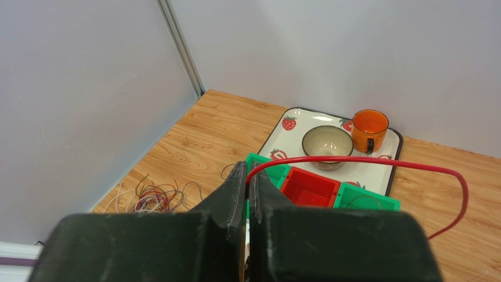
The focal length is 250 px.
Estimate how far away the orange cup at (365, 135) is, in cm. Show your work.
Actual span ≈ 11.7 cm
Edge pixels: (361, 151), (374, 110)
Apparent span = √((374 − 361)² + (151 − 110)²) = 43 px
Distance = focal length × actual span ÷ apparent span = 250 × 11.7 ÷ 43 = 68.0 cm
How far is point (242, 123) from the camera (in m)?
0.875
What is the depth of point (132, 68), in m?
0.799
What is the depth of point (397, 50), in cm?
56.2
